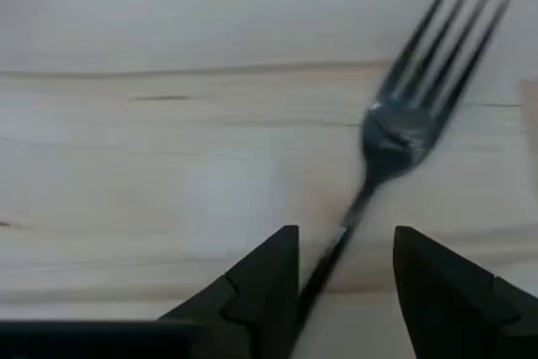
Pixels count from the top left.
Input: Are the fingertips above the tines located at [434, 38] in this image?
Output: No
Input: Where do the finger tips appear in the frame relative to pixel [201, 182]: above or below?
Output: Below
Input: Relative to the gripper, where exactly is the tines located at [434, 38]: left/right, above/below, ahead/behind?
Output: Right: 3.0 cm / up: 5.2 cm / forward: 3.8 cm
